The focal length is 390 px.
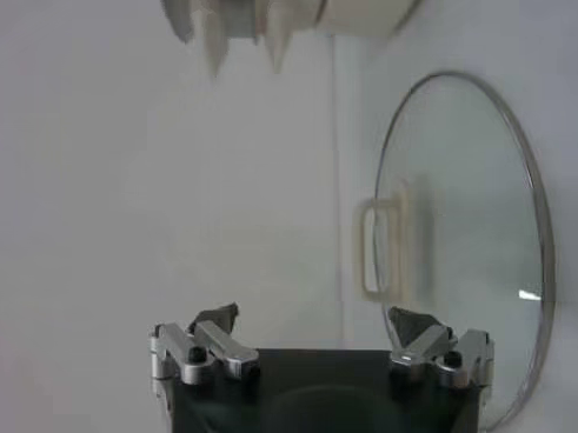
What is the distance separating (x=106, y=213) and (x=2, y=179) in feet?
0.567

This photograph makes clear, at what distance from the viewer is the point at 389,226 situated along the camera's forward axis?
459 mm

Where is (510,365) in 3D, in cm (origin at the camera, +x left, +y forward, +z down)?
(-15.2, 25.9, 10.2)

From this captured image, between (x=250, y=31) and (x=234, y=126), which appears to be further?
(x=234, y=126)

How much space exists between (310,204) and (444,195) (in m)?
0.371

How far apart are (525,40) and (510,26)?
18mm

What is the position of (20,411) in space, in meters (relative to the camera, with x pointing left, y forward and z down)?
(0.460, 0.668, 0.333)

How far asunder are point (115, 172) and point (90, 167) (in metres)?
0.042

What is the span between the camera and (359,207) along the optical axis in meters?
0.568

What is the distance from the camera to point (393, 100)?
42.2cm

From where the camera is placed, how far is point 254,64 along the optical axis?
0.667m

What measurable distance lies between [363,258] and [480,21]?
36.2 cm

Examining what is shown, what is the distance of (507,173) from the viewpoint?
25.0 cm

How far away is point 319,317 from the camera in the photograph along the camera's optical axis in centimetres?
70.3

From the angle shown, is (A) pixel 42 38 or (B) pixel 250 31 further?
(A) pixel 42 38

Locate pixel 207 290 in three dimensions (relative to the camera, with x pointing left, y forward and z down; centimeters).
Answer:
(14.2, 68.3, 12.9)

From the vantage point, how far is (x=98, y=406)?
679 millimetres

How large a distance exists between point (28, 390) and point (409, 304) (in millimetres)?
660

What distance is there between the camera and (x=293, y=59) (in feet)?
2.200

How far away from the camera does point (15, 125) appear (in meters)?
0.642

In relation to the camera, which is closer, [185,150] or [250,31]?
[250,31]
